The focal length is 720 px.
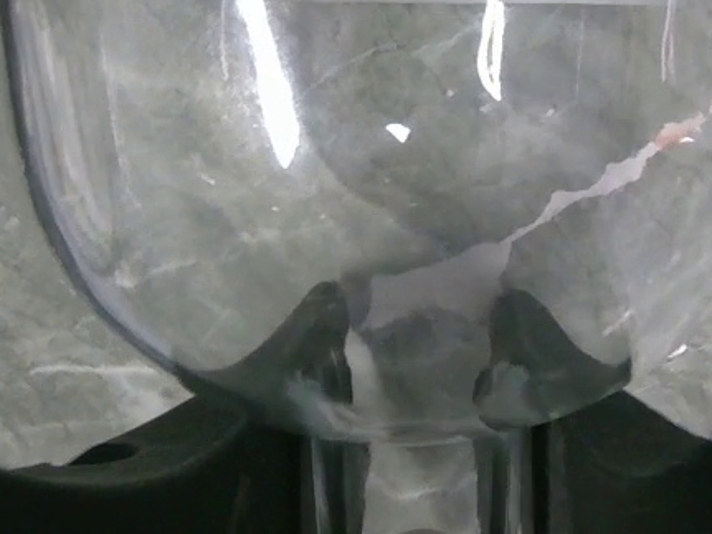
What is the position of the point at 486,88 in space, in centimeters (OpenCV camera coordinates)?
(2.4, -3.3, 12.8)

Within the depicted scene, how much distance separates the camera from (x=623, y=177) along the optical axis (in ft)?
0.428

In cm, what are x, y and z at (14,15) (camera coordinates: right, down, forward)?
(-6.7, -5.0, 15.1)

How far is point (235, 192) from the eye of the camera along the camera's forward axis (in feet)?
0.478

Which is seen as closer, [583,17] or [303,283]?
[583,17]

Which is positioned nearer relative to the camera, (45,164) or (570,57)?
(570,57)

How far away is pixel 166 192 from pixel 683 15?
10.5 cm

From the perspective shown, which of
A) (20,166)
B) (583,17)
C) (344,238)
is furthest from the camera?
(20,166)

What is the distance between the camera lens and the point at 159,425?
90mm

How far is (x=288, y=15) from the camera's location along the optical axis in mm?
130

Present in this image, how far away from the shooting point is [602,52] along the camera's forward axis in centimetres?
12.3

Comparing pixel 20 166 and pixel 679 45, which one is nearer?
pixel 679 45

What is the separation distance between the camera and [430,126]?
5.21 inches

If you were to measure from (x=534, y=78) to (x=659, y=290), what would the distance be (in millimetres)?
50

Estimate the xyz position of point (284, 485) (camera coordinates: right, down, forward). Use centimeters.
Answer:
(-0.9, 2.8, 9.7)

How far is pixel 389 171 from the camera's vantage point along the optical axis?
137mm

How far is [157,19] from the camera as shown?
138 millimetres

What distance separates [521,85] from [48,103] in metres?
0.094

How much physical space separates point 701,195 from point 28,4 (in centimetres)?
13.6

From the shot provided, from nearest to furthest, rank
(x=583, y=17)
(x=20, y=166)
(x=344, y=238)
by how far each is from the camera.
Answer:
(x=583, y=17)
(x=344, y=238)
(x=20, y=166)

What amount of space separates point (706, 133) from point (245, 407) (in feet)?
0.313

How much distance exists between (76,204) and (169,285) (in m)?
0.025

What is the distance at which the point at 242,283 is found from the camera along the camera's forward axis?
0.153 metres
